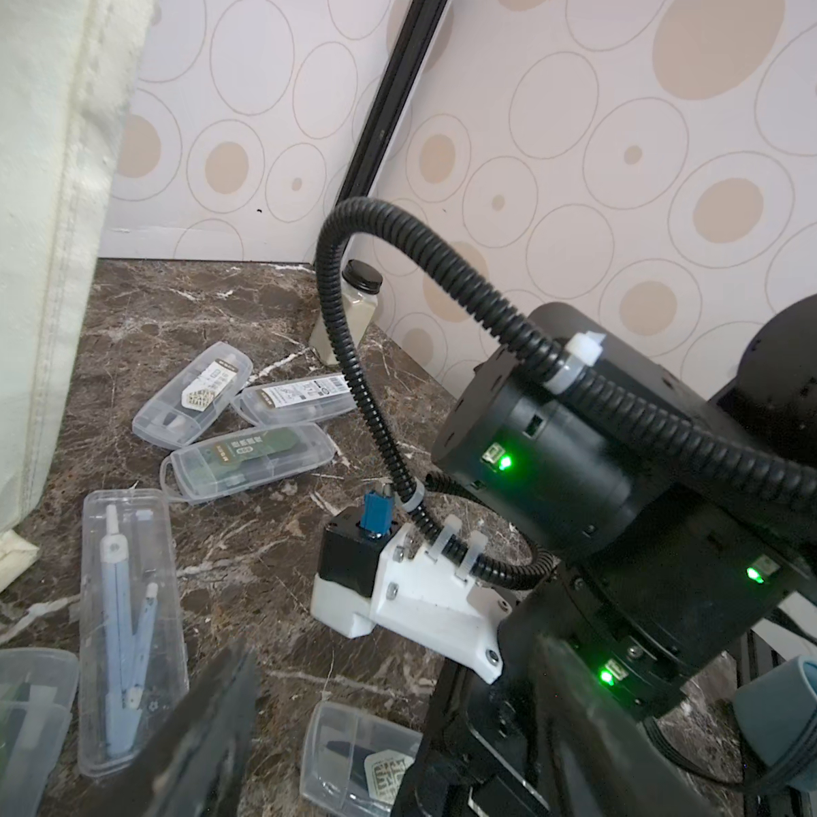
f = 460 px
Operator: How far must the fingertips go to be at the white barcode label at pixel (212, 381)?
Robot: Estimated at 0.331 m.
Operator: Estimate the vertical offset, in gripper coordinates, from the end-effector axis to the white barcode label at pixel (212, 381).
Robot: It's 0.067 m down.
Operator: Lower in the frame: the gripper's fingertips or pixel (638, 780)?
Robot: Pixel (638, 780) is lower in the frame.
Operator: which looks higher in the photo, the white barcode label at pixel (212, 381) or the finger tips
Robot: The white barcode label at pixel (212, 381) is higher in the photo.
